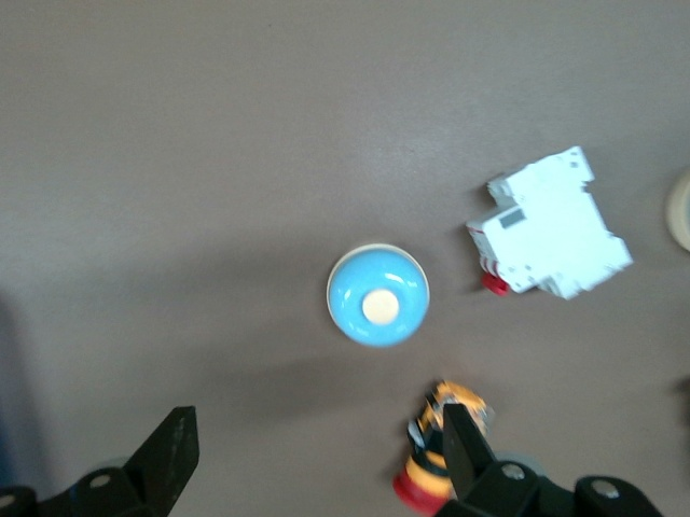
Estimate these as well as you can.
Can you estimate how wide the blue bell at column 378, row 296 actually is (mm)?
61mm.
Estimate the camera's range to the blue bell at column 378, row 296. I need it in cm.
23.2cm.
